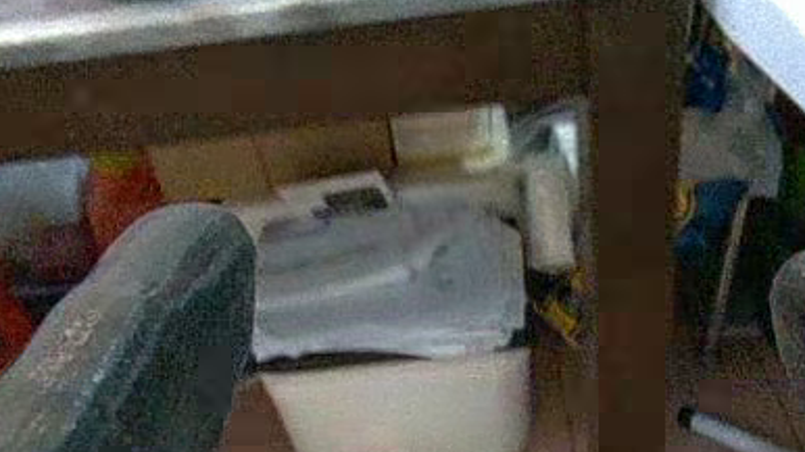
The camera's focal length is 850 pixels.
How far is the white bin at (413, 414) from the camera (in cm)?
101.4
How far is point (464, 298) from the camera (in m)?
0.95
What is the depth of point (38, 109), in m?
0.53
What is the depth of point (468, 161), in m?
1.14
